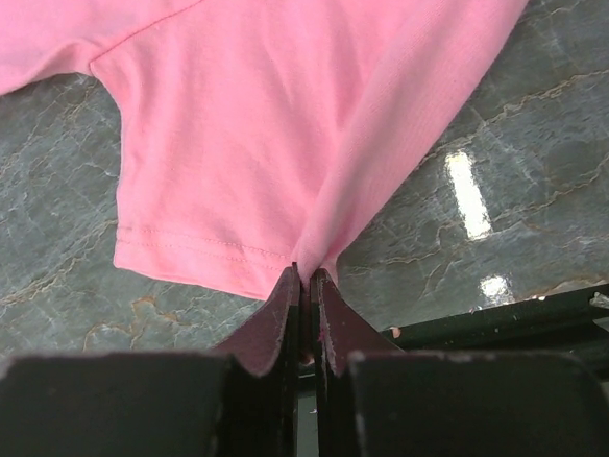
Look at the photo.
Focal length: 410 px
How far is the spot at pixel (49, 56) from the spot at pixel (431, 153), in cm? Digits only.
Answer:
18.3
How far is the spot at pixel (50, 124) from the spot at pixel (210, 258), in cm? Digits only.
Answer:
10.9
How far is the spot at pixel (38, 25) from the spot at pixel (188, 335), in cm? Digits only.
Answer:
16.7
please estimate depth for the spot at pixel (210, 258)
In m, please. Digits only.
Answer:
0.194
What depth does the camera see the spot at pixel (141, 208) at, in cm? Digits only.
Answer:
19.9
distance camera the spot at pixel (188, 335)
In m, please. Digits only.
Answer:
0.206
